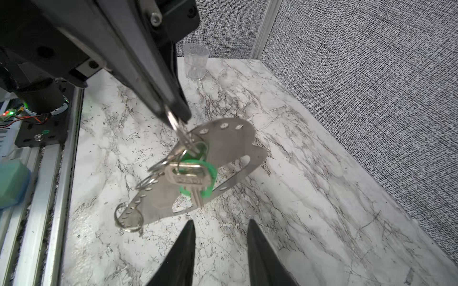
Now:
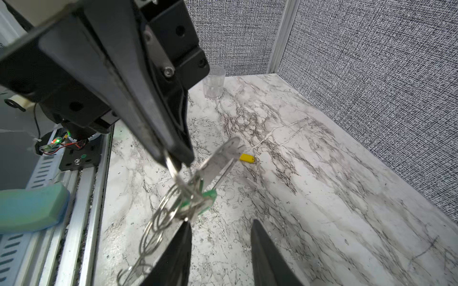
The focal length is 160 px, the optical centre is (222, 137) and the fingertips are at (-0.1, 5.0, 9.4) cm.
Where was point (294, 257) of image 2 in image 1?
[265, 231]
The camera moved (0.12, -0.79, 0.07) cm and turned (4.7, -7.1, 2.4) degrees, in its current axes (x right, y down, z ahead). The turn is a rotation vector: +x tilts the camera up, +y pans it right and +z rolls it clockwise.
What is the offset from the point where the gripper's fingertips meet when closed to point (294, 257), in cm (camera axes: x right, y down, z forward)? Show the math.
In image 1: (265, 231)
Lens distortion: small
Corrected for the turn = (265, 231) rotated by (-4.7, 7.1, -2.4) degrees = (295, 252)
Disparity in y = 252 - 257 = -5 px, too small to triangulate
Estimated depth ≈ 27.8 cm
Right of the camera ≈ 12.6 cm
Down from the camera ≈ 19.6 cm
From the fingertips = (right, down, depth) - fingertips = (12.6, 19.6, 27.8) - (-0.1, 5.0, 9.4) = (12.7, 14.6, 18.4) cm
Would the fingertips close on that exact spot? no
